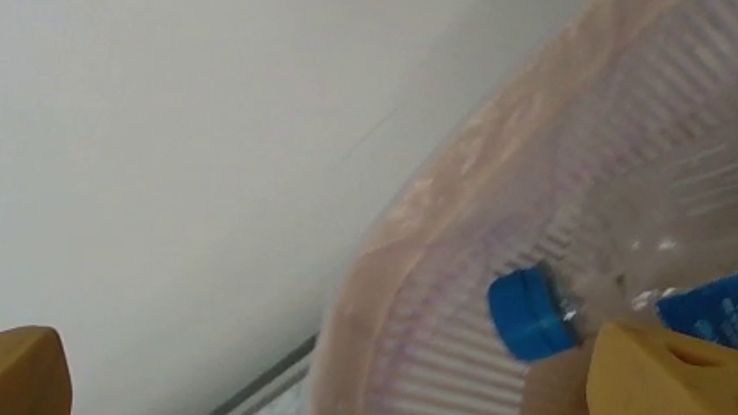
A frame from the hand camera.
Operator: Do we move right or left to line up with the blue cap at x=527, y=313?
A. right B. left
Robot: A. right
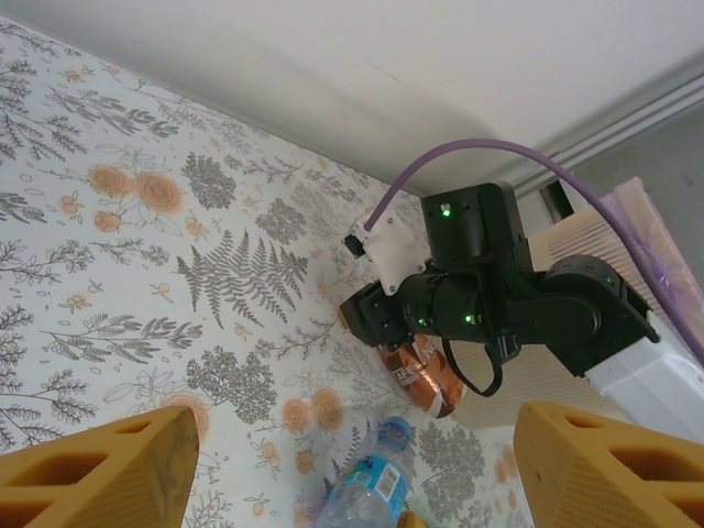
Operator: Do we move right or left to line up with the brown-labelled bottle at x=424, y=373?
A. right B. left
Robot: A. right
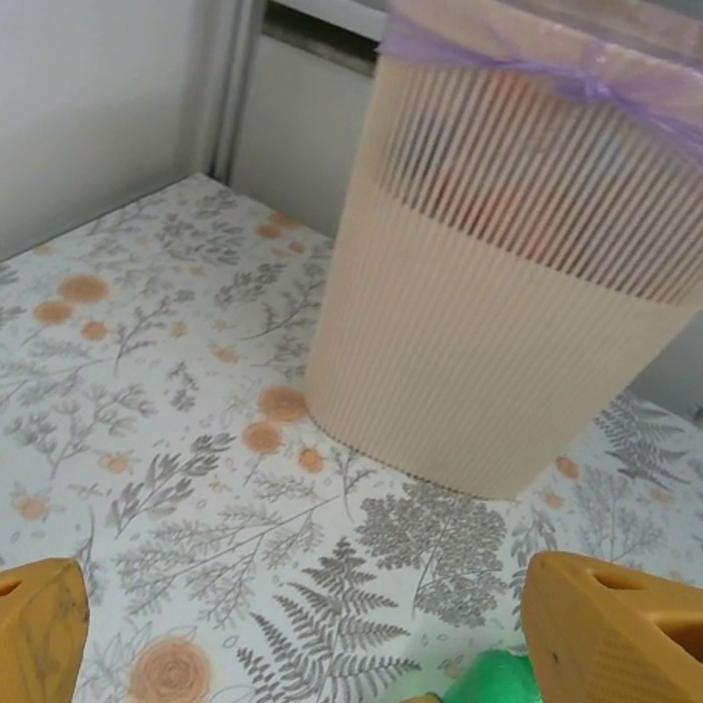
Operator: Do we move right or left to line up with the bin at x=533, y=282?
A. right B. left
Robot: A. right
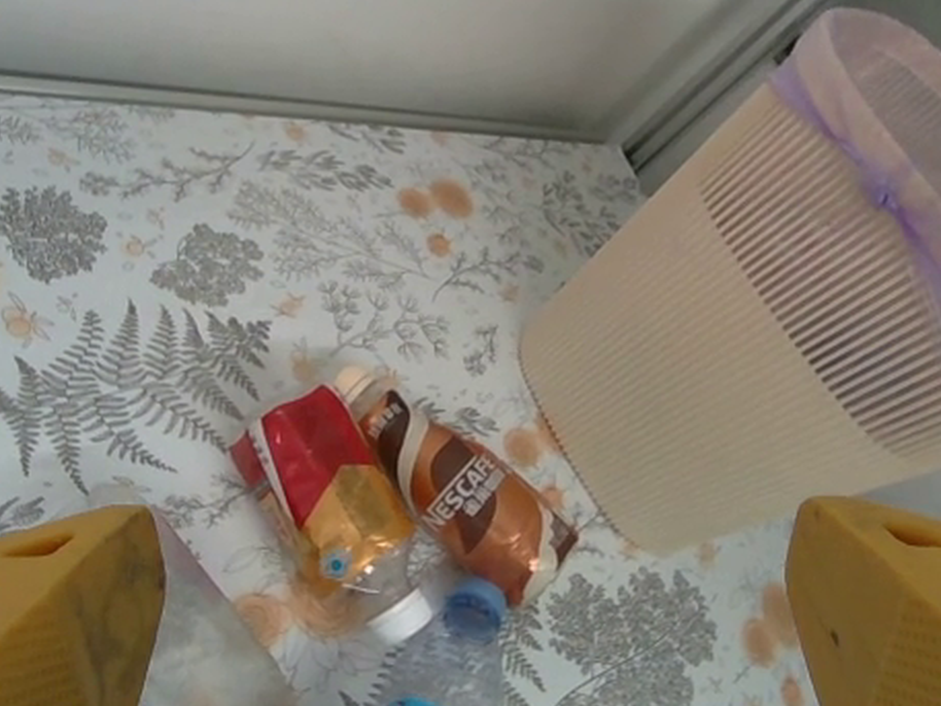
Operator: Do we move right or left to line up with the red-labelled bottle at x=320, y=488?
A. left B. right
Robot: A. left
